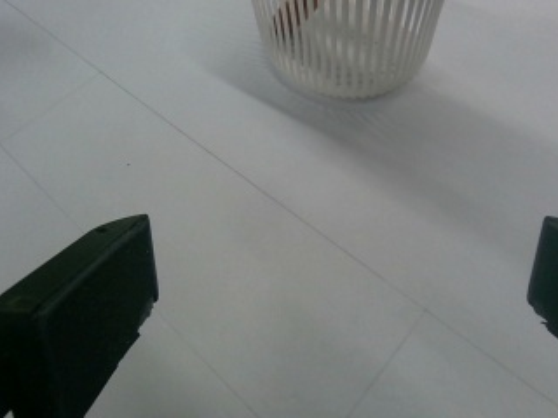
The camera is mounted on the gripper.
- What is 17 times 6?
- 102
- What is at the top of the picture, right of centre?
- It is a white plastic basket with slatted sides.
- Which one's further back, the spot at (x=335, y=370) or the spot at (x=199, y=173)?
- The spot at (x=199, y=173)
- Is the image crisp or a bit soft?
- A bit soft and grainy.
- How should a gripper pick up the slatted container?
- Grip its rim gently and keep it upright.
- Is the separation between the spot at (x=28, y=262) and the camera under 300 millimetres?
- Yes
